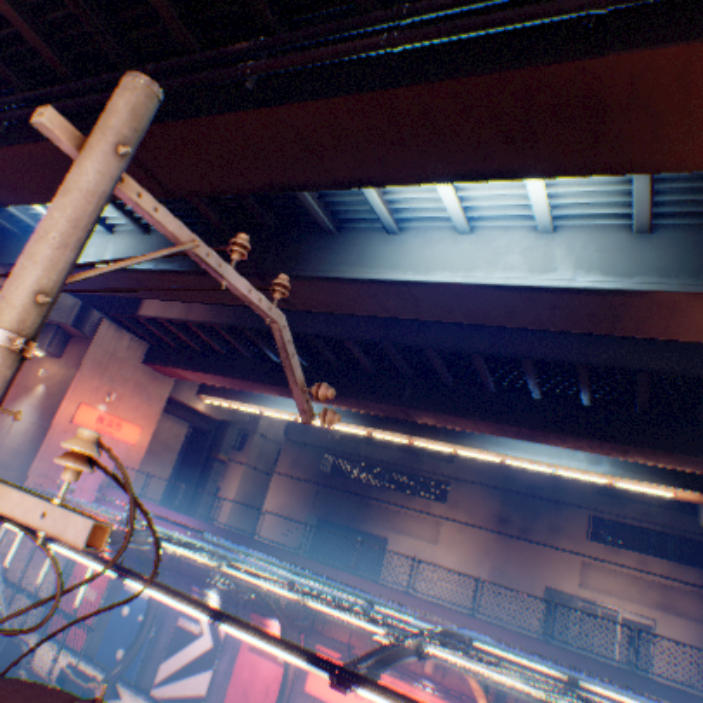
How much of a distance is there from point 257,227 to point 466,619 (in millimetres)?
15363

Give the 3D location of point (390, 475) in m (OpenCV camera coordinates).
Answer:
(3.14, 9.98, 46.85)

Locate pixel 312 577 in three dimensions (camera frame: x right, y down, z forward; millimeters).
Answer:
(-1120, 6262, 16137)

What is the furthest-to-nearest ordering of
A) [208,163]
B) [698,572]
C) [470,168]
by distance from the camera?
1. [698,572]
2. [208,163]
3. [470,168]

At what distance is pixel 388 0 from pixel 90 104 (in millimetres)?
6134

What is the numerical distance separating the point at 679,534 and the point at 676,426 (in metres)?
21.5

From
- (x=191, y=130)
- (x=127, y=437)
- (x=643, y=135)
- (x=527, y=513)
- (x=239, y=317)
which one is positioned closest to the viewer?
(x=643, y=135)

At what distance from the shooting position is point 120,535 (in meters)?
13.4

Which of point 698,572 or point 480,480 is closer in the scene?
point 698,572

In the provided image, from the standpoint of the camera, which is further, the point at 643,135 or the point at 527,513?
the point at 527,513

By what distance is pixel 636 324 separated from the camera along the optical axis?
11652 mm

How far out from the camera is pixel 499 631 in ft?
65.5

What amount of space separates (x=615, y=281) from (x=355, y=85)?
6.28 metres

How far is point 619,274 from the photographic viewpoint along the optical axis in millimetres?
10657

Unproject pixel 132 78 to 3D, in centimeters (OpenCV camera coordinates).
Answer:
(-106, -133, 255)

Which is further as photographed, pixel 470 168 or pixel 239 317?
pixel 239 317

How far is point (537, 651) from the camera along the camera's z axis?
1931 cm

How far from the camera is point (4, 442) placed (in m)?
28.1

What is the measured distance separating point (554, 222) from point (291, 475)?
4118 cm

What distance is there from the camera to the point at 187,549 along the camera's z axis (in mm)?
13871

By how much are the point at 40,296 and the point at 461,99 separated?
6.47m

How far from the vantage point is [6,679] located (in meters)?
2.82

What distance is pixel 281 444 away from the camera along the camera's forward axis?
5614cm
